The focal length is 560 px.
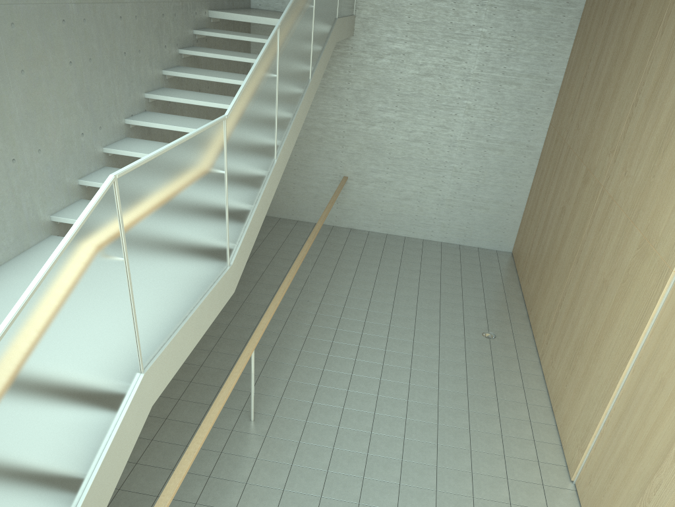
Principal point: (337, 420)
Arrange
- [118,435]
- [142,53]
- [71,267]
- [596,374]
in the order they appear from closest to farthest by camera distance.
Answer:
[71,267]
[118,435]
[596,374]
[142,53]

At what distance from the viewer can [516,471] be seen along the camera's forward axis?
17.1 feet

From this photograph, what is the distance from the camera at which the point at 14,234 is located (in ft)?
13.5

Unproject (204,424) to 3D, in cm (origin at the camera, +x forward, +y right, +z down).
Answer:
(397, -94, 2)

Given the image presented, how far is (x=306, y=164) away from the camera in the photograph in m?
9.45

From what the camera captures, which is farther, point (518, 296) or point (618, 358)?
point (518, 296)

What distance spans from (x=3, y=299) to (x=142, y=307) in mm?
1393

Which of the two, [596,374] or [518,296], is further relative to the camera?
[518,296]

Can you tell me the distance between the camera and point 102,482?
9.00 feet

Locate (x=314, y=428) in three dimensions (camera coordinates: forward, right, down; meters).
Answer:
(5.41, -0.23, 0.07)

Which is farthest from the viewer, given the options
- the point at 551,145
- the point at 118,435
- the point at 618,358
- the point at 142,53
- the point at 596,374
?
the point at 551,145

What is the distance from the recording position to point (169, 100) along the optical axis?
221 inches

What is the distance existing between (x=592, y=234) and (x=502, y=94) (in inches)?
159

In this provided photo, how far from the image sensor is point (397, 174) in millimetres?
9330

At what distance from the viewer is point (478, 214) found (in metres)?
9.51

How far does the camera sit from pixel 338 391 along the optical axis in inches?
234

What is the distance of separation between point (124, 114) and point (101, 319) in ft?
12.6

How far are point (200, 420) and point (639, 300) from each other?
3.91 metres

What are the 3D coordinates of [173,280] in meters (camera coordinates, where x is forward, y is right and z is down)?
(3.23, -0.95, -0.81)

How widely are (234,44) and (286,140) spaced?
385cm

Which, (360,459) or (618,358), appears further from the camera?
(360,459)

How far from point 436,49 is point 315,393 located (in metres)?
5.92

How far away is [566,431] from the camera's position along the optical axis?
550 centimetres
